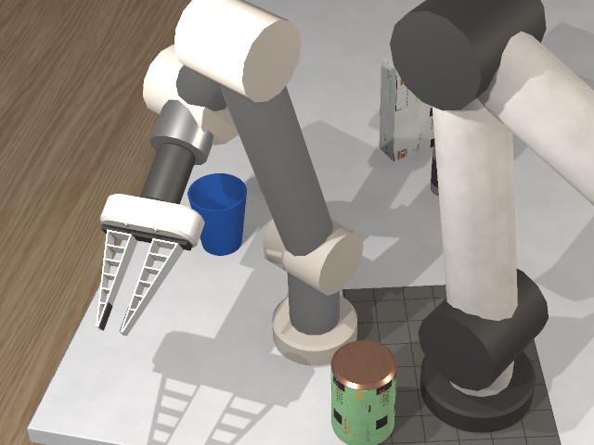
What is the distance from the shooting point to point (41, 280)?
2.79 meters

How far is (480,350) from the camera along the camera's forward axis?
1.27m

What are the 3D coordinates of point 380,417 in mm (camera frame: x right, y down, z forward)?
(94, 221, 1314)

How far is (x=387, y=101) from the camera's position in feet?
5.55

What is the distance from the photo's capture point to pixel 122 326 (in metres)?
1.14

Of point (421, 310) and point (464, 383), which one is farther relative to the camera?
point (421, 310)

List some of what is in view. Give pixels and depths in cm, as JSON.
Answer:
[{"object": "can", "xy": [363, 392], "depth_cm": 127.8}]

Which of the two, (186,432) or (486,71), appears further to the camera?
(186,432)

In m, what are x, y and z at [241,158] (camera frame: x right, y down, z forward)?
(-0.084, -0.098, 1.761)

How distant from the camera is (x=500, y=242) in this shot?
1218 mm

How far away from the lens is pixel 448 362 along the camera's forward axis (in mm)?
1318

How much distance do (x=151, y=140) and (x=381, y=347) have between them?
353 millimetres

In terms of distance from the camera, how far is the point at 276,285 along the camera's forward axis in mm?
1554

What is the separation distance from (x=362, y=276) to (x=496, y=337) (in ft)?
1.06

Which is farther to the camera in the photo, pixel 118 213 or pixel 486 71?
pixel 118 213

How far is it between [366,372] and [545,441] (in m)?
0.24

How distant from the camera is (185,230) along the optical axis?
115.4cm

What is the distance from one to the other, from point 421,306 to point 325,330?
0.15 metres
